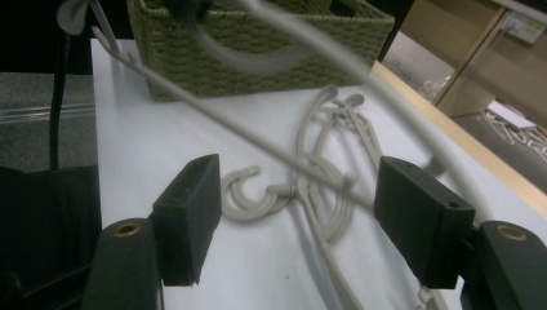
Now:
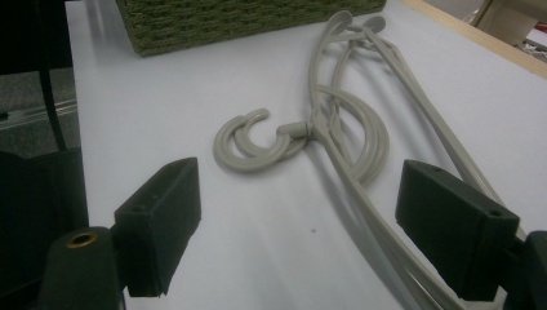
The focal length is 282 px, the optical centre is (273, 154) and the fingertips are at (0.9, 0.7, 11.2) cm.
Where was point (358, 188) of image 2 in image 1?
[325, 246]
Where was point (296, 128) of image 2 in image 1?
[282, 189]
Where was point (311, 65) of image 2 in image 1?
[300, 130]
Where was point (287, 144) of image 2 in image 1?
[274, 201]
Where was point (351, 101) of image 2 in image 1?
[328, 169]
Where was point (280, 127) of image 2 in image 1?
[270, 186]
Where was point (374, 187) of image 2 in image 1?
[338, 246]
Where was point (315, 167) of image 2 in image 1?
[294, 223]
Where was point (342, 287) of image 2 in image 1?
out of view
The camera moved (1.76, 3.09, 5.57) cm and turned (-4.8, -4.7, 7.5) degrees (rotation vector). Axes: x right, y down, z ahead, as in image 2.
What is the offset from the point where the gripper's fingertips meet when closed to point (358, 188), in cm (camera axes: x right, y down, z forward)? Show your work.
In image 1: (325, 246)
Lens distortion: small
With the camera's turn undone = (325, 246) rotated by (4.8, 4.7, -7.5) degrees = (358, 213)
Shift in y = 213 − 188 = 25 px
Pixels from centre = 213 − 154 = 59 px
Depth = (focal length × move down − pixels from centre × move ahead) ÷ shift = (282 × 3.09 − 59 × 5.57) ÷ 25 = (871.38 − 328.63) ÷ 25 = 542.75 ÷ 25 = 21.7 cm
Right of the camera = (x − centre x) × depth ÷ focal length = (358 − 273) × 21.7 ÷ 282 = 6.5 cm
Down from the camera = (y − centre y) × depth ÷ focal length = (188 − 154) × 21.7 ÷ 282 = 2.6 cm
From the fingertips = (right, down, depth) − fingertips = (6.5, 2.6, 21.7) − (0.9, 0.7, 11.2) = (5.6, 1.9, 10.5) cm
Between the fingers? no
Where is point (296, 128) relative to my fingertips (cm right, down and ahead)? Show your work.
In image 1: (282, 189)
Lens distortion: small
With the camera's turn undone = (282, 189) rotated by (4.8, 4.7, -7.5) degrees = (308, 162)
Shift in y = 162 − 128 = 34 px
Pixels from centre = 162 − 154 = 8 px
Depth = (focal length × move down − pixels from centre × move ahead) ÷ shift = (282 × 3.09 − 8 × 5.57) ÷ 34 = (871.38 − 44.56) ÷ 34 = 826.82 ÷ 34 = 24.3 cm
Right of the camera = (x − centre x) × depth ÷ focal length = (296 − 273) × 24.3 ÷ 282 = 2.0 cm
Down from the camera = (y − centre y) × depth ÷ focal length = (128 − 154) × 24.3 ÷ 282 = -2.2 cm
From the fingertips = (right, down, depth) − fingertips = (2.0, -2.2, 24.3) − (0.9, 0.7, 11.2) = (1.1, -2.9, 13.1) cm
Between the fingers? no
